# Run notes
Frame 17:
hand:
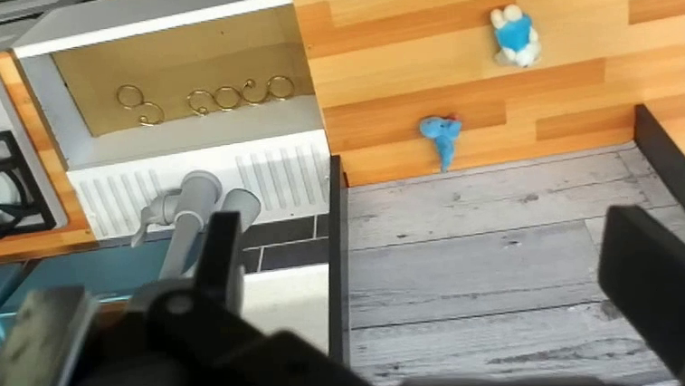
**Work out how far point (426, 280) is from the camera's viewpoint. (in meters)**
0.608 meters.

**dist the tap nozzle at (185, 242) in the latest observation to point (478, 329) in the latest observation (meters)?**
0.321 meters.

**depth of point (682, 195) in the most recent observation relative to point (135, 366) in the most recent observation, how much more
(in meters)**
0.496 meters.

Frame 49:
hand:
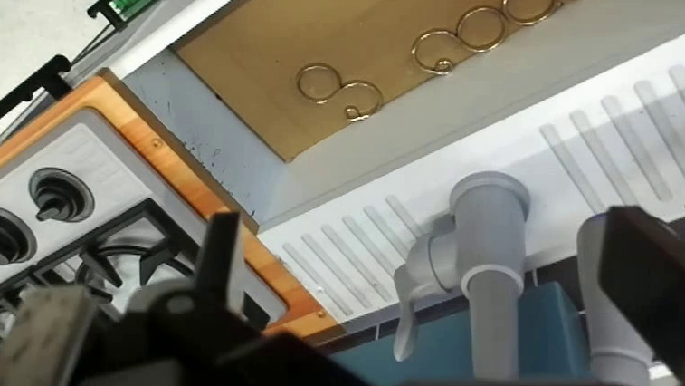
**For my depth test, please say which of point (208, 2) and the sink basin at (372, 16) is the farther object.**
The sink basin at (372, 16).

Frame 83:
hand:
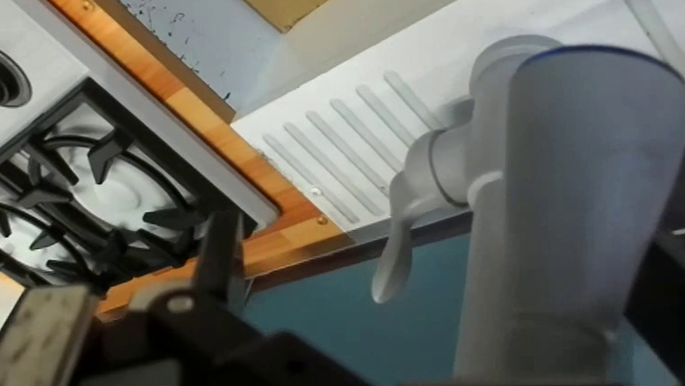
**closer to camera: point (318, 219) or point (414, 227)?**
Point (414, 227).

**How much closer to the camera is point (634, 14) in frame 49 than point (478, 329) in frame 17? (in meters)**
0.147 meters.

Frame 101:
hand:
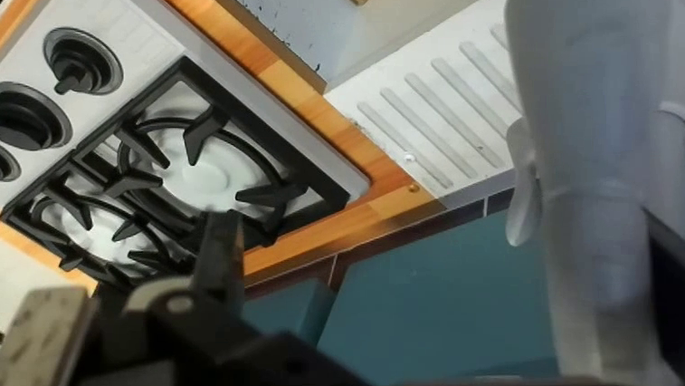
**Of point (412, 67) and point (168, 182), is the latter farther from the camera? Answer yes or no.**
Yes.

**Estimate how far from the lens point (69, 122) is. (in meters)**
0.443 meters.

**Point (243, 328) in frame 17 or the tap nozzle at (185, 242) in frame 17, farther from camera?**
The tap nozzle at (185, 242) in frame 17.

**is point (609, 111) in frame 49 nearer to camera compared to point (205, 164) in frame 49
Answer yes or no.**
Yes.

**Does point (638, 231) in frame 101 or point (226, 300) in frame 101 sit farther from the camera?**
Point (638, 231) in frame 101.

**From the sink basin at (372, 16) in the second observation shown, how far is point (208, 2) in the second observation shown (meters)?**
0.130 meters.

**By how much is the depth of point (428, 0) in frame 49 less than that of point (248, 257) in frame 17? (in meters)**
0.313 meters.

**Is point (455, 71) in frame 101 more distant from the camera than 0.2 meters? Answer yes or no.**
Yes.

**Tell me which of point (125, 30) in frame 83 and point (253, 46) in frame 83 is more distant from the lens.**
Point (253, 46) in frame 83.

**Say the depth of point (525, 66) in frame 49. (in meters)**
0.439 meters.

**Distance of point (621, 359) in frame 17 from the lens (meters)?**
0.493 meters.

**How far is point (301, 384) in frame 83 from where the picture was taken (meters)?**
0.088 meters.

